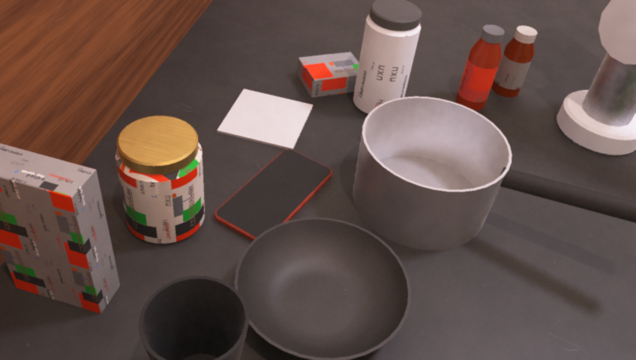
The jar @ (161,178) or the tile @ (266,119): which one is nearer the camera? The jar.
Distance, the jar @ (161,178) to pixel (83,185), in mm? 105 millimeters.
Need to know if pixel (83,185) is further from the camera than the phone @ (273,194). Nope.
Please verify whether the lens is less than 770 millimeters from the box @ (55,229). Yep.
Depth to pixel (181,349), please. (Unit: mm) 531 millimeters.
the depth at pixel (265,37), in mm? 990 millimeters.
